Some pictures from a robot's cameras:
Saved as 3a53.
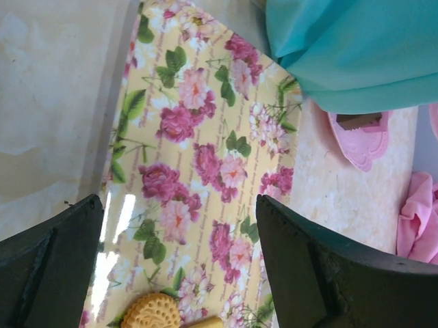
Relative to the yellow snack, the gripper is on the right.
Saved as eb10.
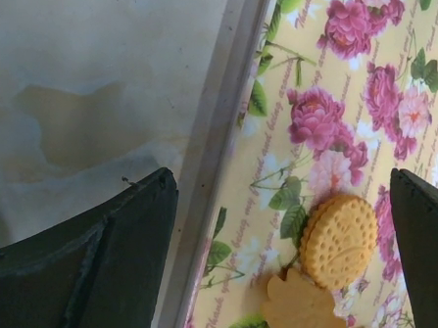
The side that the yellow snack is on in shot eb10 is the right.
